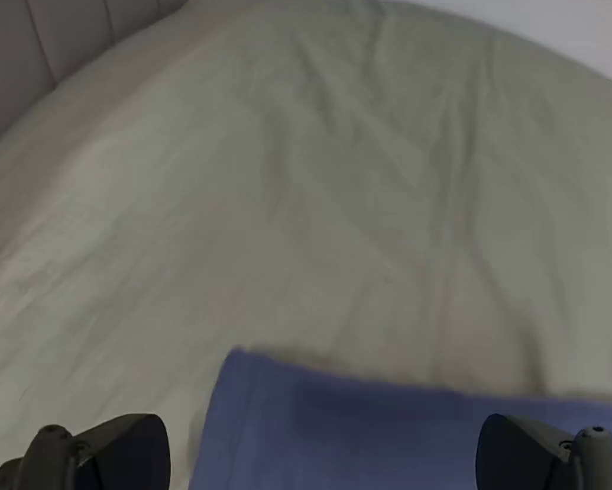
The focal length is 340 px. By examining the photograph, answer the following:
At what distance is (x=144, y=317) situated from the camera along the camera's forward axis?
18.4 cm

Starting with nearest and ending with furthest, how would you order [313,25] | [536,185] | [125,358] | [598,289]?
[125,358]
[598,289]
[536,185]
[313,25]

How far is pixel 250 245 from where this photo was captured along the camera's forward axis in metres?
0.215

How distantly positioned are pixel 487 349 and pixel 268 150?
221 millimetres

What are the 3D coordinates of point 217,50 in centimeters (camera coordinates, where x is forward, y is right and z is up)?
(40.8, -12.3, 26.9)

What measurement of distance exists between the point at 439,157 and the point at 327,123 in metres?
0.104

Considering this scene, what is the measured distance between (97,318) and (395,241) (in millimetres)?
200

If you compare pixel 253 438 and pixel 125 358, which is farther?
pixel 125 358

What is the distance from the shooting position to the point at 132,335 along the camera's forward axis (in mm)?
177

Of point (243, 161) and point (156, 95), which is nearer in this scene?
point (243, 161)

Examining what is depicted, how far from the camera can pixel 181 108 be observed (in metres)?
0.315

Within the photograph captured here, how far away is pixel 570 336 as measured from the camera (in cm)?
17.8

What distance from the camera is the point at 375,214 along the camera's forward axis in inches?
9.19

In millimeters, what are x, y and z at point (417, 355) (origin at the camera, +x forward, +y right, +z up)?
(173, 62, -61)

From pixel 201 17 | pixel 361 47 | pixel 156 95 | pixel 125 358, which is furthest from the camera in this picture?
pixel 201 17

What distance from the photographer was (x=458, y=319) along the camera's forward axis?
186mm

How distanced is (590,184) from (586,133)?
0.142m

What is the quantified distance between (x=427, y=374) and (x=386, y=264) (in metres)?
0.073

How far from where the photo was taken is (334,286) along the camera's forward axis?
199 millimetres

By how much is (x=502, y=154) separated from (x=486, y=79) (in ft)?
0.620

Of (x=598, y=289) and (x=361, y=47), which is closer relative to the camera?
(x=598, y=289)

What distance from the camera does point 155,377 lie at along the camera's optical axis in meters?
0.163

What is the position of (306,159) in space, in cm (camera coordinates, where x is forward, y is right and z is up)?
(26.6, 0.0, 6.9)
